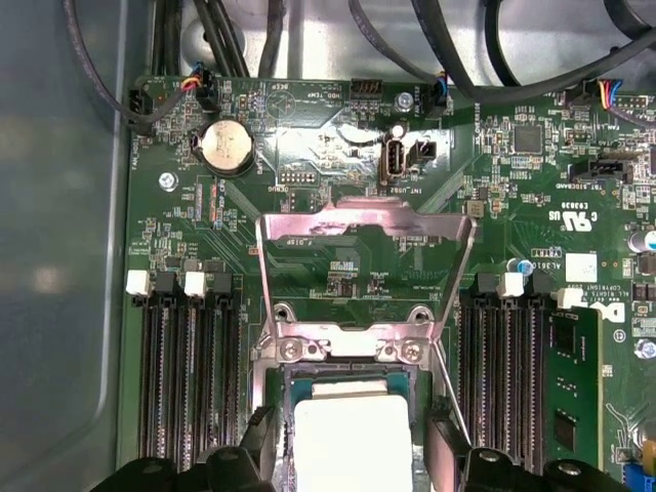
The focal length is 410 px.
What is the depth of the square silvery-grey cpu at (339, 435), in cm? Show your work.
Physical size ≈ 4.4 cm
Opposite edges: (294, 435), (410, 435)
Apparent size = 410 - 294 = 116 px
Distance = focal length × physical size / apparent size = 410 × 4.4 / 116 = 15.6 cm
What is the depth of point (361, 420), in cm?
15.1
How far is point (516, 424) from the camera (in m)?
0.159
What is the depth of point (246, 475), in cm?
9.8
